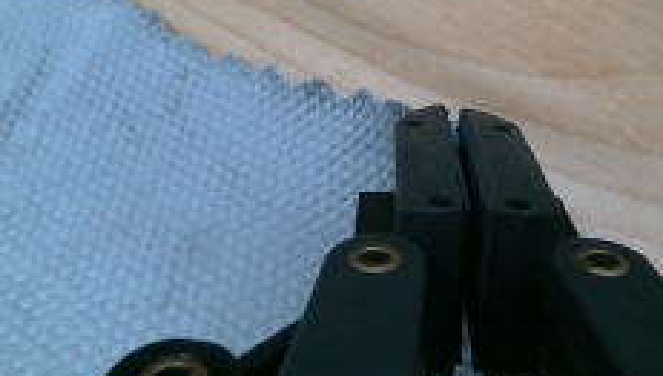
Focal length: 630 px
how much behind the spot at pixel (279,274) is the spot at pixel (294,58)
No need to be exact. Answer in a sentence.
With the spot at pixel (279,274) set to zero depth, the spot at pixel (294,58) sits at 0.05 m.
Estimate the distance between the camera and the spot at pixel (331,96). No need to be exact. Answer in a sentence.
The spot at pixel (331,96) sits 0.14 m from the camera.
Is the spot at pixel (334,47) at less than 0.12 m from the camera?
no
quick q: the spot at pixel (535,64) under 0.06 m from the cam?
no
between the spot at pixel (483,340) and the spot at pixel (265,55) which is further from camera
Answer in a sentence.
Comparing the spot at pixel (483,340) with the spot at pixel (265,55), the object at greater depth is the spot at pixel (265,55).
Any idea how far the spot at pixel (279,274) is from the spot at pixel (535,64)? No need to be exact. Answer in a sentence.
The distance of the spot at pixel (279,274) from the spot at pixel (535,64) is about 0.08 m.
